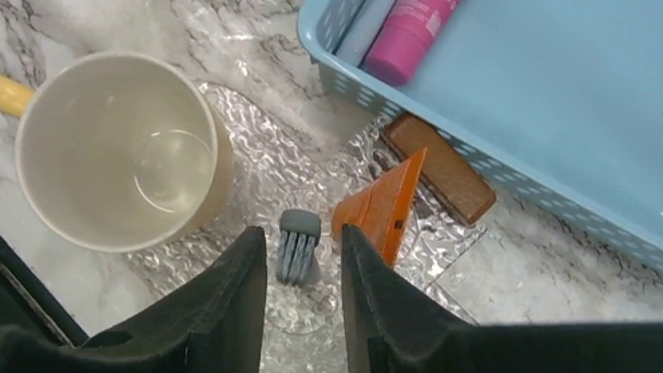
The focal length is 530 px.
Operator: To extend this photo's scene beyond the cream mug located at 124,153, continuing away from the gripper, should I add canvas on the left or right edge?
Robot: Left.
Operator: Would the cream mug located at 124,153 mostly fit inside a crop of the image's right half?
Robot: No.
